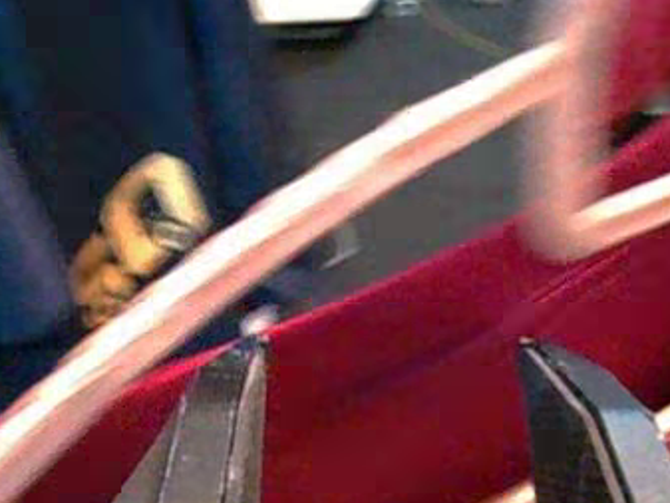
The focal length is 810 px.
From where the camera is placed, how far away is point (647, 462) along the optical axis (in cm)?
8.2

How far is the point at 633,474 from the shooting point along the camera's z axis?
80mm

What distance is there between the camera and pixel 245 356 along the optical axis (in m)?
0.099

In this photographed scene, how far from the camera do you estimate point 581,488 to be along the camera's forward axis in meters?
0.086
